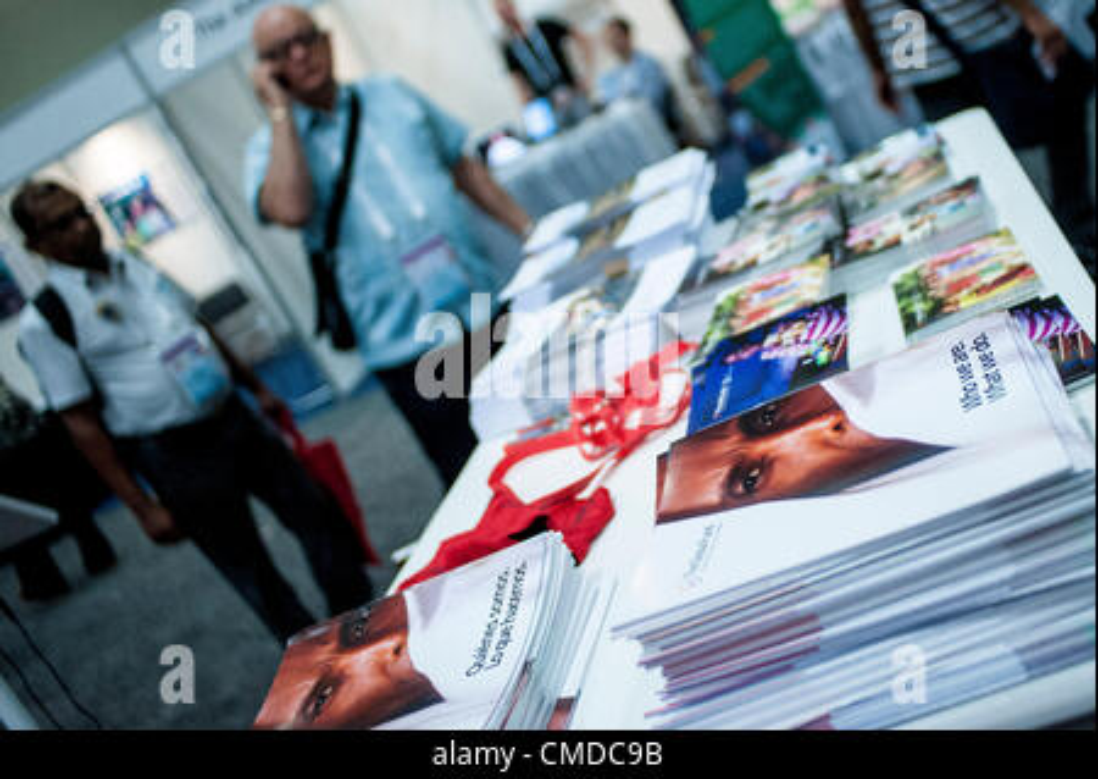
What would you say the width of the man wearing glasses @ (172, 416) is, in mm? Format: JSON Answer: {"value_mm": 546}
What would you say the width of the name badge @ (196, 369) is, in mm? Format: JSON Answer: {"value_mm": 119}
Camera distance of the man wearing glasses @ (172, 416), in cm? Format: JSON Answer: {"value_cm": 296.3}
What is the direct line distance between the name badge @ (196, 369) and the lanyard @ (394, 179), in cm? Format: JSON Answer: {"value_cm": 68.4}
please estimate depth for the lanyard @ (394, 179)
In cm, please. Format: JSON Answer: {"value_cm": 288.2}
